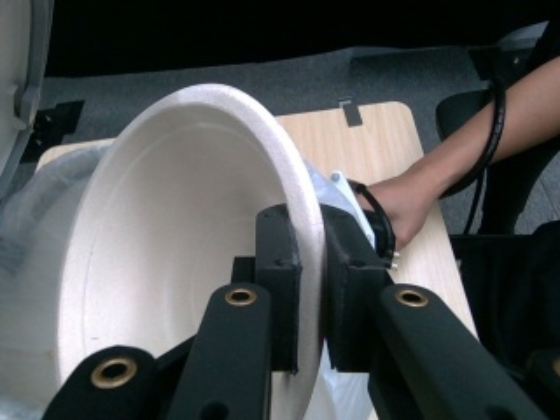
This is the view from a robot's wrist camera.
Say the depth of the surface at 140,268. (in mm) 189 mm
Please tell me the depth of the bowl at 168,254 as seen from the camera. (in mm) 195 mm
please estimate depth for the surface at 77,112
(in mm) 1512 mm
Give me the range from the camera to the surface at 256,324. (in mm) 64 mm
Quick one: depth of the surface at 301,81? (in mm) 1483 mm
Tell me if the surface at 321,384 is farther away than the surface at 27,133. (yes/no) No
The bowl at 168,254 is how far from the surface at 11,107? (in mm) 136 mm
